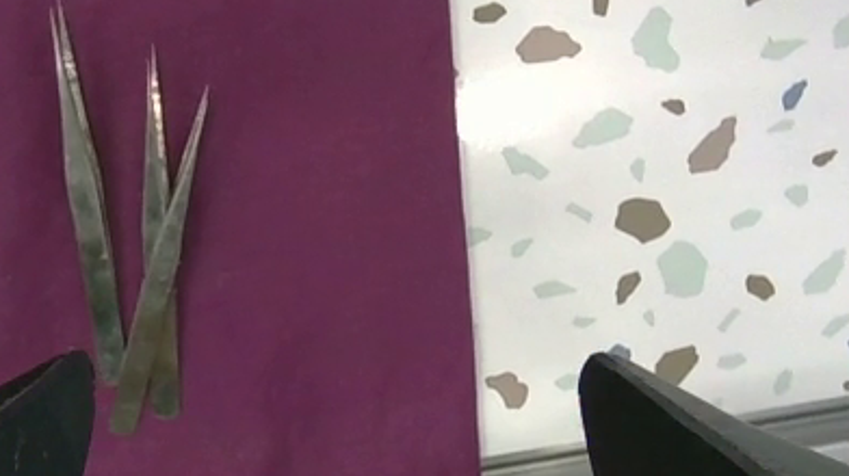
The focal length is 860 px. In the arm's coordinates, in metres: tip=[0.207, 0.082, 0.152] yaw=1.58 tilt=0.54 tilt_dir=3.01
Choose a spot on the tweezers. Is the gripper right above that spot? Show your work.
Tweezers: at (141, 366)
Spot straight below the gripper: (304, 183)
Error right in the picture ≈ -0.059 m
Error up in the picture ≈ -0.063 m
Picture right, in the arm's axes = (cos(yaw), sin(yaw)) = (cos(1.58), sin(1.58)) = (-0.009, 1.000)
Picture up, in the arm's axes = (-sin(yaw), cos(yaw)) = (-1.000, -0.009)
Move = error right · picture right + error up · picture up = -0.059 · (-0.009, 1.000) + (-0.063) · (-1.000, -0.009) = (0.064, -0.058) m
Goal = tip + move = (0.207, 0.082) + (0.064, -0.058) = (0.271, 0.024) m
Length of the move = √(0.064² + (-0.058)²) = 0.086 m
Lined up (within 0.02 m)? 0.086 ≥ 0.02, so no
